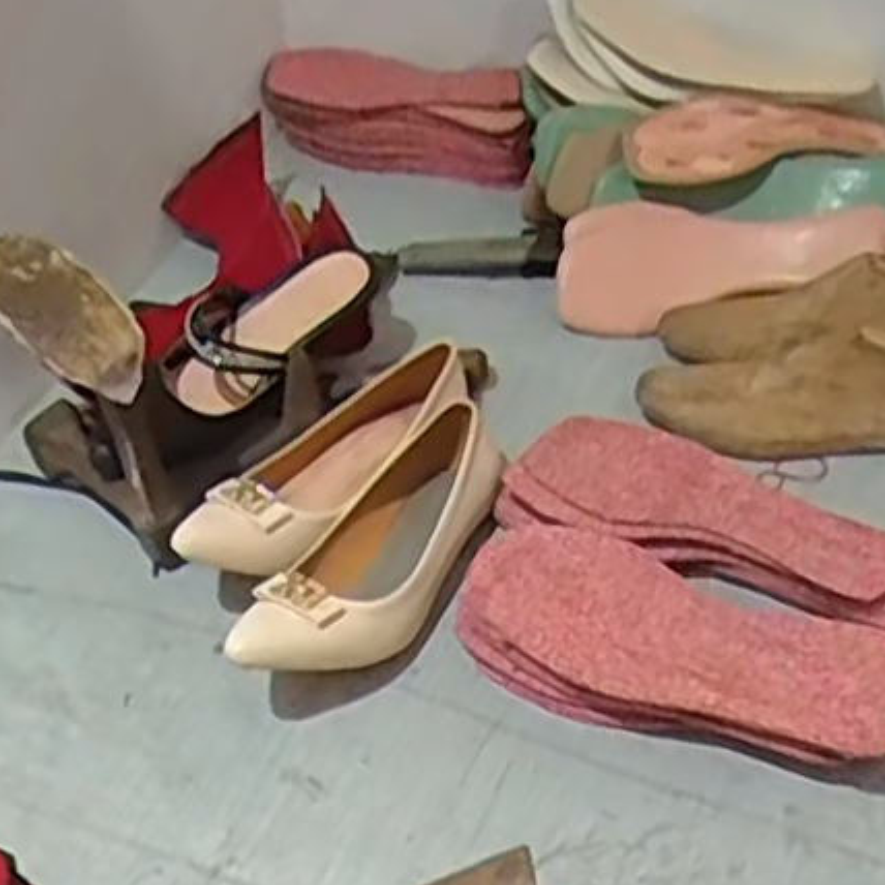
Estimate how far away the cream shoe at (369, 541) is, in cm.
77.2
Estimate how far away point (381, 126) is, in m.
1.06
